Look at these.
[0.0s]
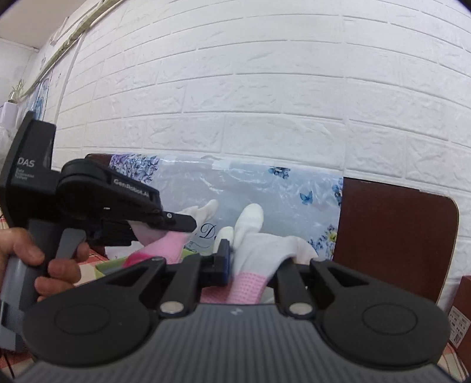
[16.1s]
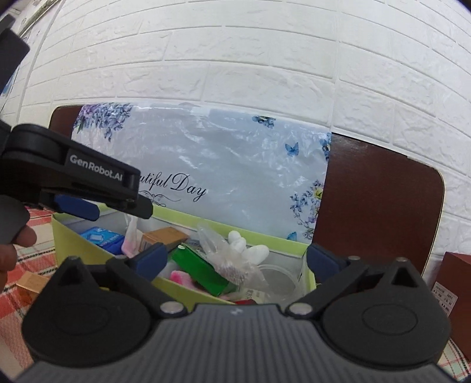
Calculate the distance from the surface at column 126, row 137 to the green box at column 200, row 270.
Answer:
About 0.265 metres.
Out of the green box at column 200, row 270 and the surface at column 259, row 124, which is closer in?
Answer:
The green box at column 200, row 270.
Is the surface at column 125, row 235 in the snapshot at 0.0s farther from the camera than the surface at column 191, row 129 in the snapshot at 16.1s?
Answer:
No.
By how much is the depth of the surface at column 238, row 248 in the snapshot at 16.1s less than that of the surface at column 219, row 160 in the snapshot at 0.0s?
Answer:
0.106 metres.
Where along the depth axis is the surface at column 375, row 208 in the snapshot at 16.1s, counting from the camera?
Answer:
About 0.257 metres.
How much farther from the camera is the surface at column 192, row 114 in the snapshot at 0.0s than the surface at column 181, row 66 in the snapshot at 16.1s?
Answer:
0.068 metres.
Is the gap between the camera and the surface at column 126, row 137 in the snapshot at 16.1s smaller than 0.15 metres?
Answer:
No.
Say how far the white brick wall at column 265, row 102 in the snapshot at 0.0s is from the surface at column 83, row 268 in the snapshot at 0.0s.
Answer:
About 0.496 metres.
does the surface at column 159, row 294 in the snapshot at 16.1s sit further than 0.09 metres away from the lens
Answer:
No.
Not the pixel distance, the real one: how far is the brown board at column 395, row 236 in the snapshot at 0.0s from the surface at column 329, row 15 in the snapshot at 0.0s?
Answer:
About 0.413 metres.
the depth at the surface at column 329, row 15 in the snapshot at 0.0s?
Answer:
About 0.294 metres.
